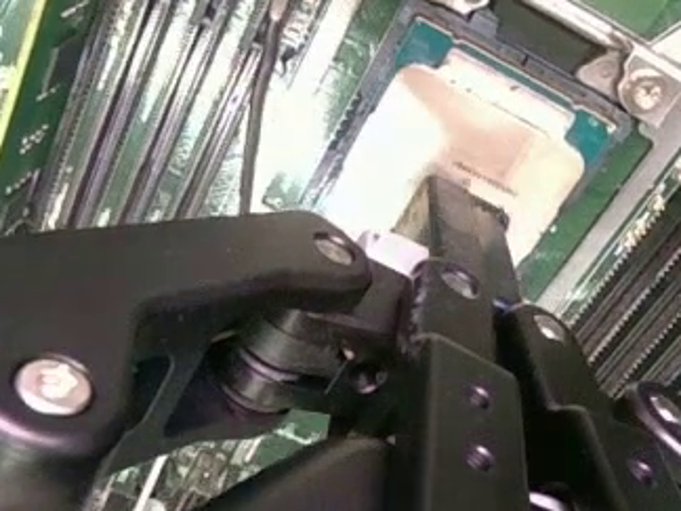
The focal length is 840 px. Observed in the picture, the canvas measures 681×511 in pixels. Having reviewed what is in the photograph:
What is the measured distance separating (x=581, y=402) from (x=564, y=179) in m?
0.067

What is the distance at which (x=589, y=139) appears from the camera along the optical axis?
16.5cm

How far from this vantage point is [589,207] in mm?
177

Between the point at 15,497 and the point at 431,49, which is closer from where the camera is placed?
the point at 15,497

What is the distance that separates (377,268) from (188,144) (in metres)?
0.067

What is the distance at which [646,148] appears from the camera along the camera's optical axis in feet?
0.558

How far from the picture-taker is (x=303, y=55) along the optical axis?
167 mm

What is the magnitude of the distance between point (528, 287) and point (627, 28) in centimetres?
6.0

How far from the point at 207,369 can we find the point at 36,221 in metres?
0.093

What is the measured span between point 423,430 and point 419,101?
0.303ft

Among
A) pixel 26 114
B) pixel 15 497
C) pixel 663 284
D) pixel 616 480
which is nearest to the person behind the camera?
pixel 15 497

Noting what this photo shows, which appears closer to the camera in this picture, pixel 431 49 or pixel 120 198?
pixel 431 49

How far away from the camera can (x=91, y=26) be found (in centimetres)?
16.4

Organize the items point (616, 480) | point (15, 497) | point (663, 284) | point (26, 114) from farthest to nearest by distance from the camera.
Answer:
point (663, 284) → point (26, 114) → point (616, 480) → point (15, 497)

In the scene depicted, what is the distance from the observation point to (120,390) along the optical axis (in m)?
0.074

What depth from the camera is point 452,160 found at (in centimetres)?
16.7

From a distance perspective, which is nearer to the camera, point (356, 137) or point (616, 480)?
point (616, 480)

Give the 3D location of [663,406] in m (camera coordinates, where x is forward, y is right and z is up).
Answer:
(0.118, 0.047, -0.022)

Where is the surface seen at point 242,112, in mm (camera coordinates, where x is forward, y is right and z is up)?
(175, -20, 30)

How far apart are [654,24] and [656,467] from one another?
0.096 metres

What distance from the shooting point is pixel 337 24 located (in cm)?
16.4

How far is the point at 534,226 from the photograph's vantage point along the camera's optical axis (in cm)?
17.3

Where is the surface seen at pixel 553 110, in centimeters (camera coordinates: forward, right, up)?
(16.2, 4.2, 2.8)
